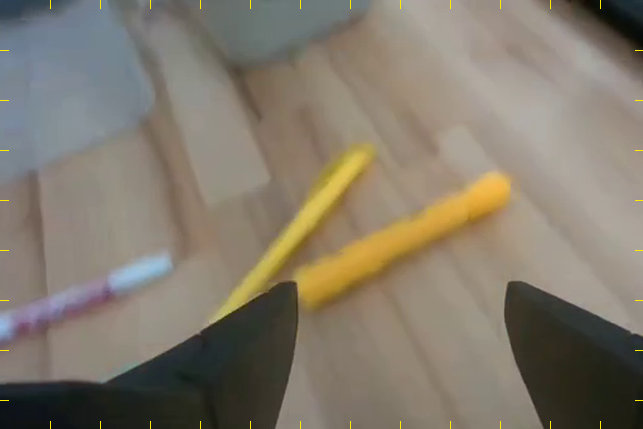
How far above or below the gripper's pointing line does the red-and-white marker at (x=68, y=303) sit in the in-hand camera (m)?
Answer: down 0.052 meters
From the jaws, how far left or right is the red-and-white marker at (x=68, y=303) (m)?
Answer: left 0.162 meters
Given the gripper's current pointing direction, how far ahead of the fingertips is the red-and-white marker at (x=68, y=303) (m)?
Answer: 0.084 meters
